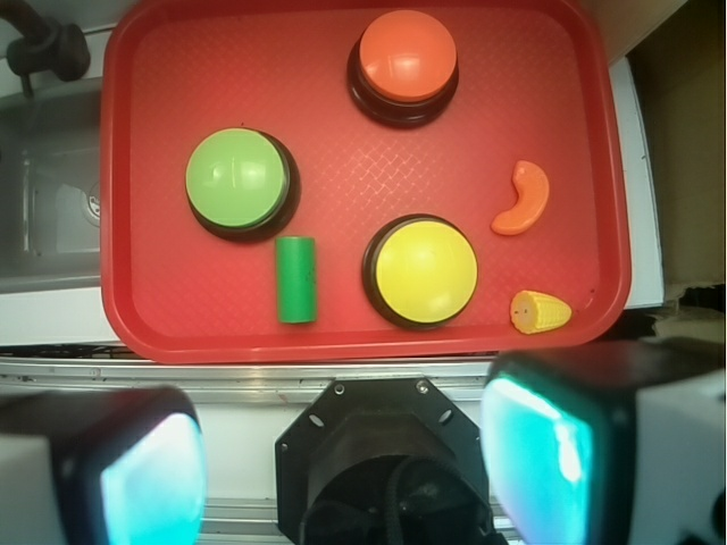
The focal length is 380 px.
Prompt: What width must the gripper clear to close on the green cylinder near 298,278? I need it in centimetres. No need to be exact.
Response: 3 centimetres

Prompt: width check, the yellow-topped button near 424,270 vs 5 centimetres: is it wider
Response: yes

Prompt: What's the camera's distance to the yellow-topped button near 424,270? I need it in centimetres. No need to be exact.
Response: 26 centimetres

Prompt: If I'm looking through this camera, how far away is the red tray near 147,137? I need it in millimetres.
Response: 296 millimetres

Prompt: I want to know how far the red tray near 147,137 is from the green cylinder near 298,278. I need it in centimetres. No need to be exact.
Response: 17 centimetres

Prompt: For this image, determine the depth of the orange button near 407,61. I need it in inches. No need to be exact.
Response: 10 inches

